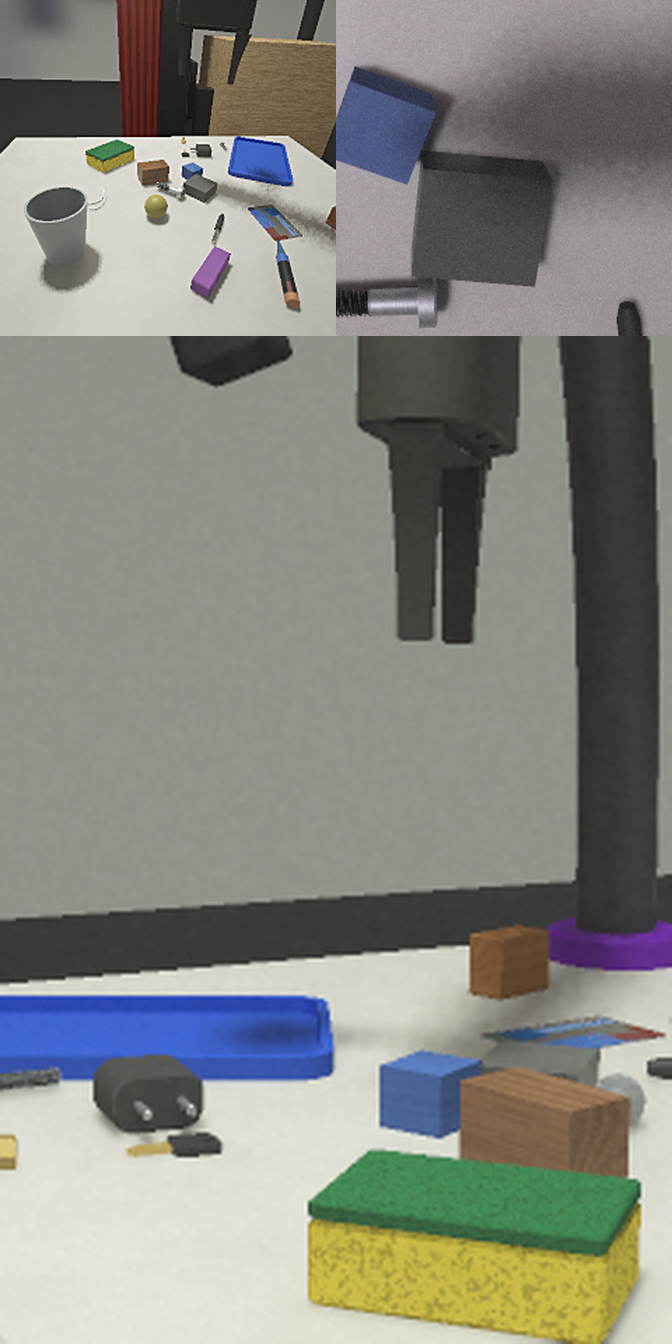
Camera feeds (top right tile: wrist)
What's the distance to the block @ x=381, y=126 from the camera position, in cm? Around 30.5 centimeters.
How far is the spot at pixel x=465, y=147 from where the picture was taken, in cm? The depth is 34.0 centimeters.
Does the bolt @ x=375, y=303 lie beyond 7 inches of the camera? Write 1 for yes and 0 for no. 1
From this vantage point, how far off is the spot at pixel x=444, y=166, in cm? Roughly 32.2 centimeters from the viewpoint.
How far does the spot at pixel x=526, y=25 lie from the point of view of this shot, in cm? Depth: 32.6 centimeters.
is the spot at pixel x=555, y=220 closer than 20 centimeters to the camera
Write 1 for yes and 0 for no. 0
